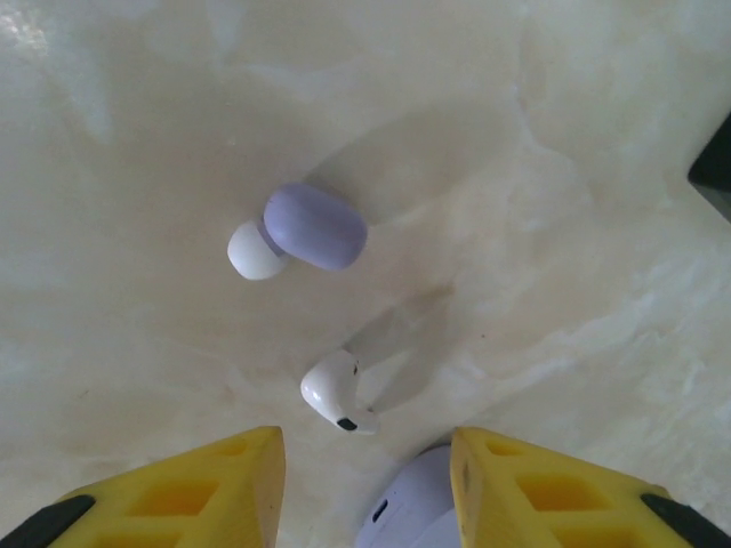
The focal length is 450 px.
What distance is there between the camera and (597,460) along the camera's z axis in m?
0.192

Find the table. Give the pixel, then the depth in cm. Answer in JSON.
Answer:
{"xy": [571, 171], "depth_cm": 11.8}

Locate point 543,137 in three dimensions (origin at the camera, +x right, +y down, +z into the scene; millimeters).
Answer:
(44, -35, 110)

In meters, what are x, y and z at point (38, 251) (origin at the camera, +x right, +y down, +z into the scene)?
(-0.060, -0.005, 0.082)

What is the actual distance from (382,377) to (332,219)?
2.23 inches

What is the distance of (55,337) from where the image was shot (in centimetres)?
9.0

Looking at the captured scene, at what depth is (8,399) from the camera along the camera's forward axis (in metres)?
0.092

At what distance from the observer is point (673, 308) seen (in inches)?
6.39

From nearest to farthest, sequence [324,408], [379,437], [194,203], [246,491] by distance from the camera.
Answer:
[246,491]
[194,203]
[324,408]
[379,437]

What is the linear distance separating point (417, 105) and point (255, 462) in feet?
0.251

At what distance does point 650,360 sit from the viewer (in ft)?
0.564

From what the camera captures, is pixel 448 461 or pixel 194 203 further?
pixel 448 461

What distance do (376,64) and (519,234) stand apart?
0.059 metres

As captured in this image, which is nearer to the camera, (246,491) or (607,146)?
(246,491)

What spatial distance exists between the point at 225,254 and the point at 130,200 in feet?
0.067

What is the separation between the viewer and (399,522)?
13.4 centimetres

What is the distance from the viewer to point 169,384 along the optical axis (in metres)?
0.103

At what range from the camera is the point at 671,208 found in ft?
0.452
